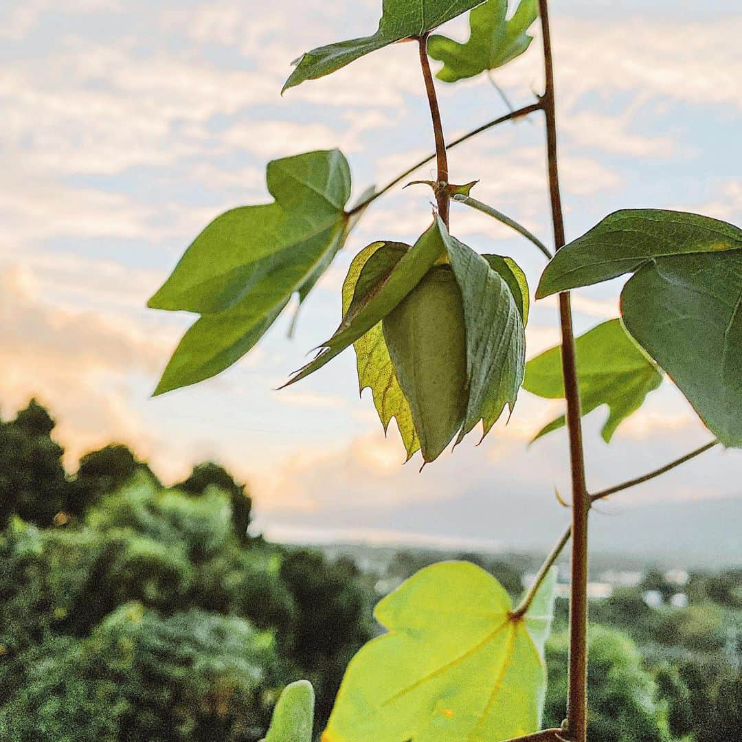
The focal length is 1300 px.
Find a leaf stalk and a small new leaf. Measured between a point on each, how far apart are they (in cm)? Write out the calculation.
Leaf stalk: pixel (448, 146), depth: about 36.6 cm
Small new leaf: pixel (255, 263), depth: about 32.1 cm
Gap in the image plane: about 6.2 cm
Depth gap = 36.6 - 32.1 = 4.5 cm
Straight-line distance = sqrt(gap in the image plane^2 + depth gap^2) = sqrt(6.2^2 + 4.5^2) = 7.7 cm
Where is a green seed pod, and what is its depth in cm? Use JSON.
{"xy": [432, 358], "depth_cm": 31.5}
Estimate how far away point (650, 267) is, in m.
0.325
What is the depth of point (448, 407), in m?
0.316
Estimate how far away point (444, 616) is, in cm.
45.3
